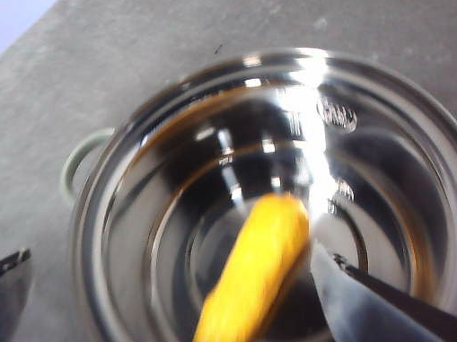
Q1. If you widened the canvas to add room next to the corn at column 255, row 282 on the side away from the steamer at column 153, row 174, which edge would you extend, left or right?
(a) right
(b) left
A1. (a) right

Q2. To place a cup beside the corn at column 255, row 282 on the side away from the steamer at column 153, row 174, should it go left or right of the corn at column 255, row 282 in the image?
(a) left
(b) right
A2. (b) right

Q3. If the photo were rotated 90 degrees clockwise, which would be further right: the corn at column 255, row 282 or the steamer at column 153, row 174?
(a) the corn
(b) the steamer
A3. (b) the steamer

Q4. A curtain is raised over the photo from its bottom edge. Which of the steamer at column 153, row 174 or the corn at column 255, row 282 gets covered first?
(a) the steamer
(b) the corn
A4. (b) the corn

